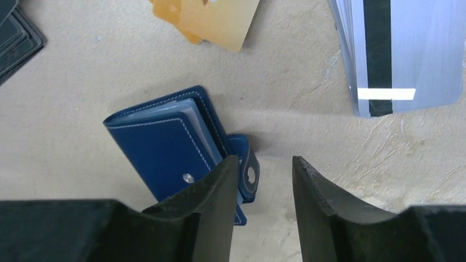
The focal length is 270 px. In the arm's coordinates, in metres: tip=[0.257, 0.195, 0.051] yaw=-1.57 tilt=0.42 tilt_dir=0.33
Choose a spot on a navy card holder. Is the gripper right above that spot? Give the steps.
Navy card holder: at (159, 144)
Spot straight below the gripper: (274, 128)
Offset right in the image ≈ -0.071 m
Offset up in the image ≈ -0.003 m
Image right, in the arm's axes = (cos(yaw), sin(yaw)) = (cos(-1.57), sin(-1.57)) = (0.001, -1.000)
Image up, in the arm's axes = (-sin(yaw), cos(yaw)) = (1.000, 0.001)
Move = offset right · image right + offset up · image up = -0.071 · (0.001, -1.000) + (-0.003) · (1.000, 0.001) = (-0.003, 0.071) m
New position = tip + move = (0.257, 0.195) + (-0.003, 0.071) = (0.254, 0.266) m
Distance to move = √((-0.003)² + 0.071²) = 0.071 m
Lined up (within 0.02 m)? 0.071 ≥ 0.02, so no
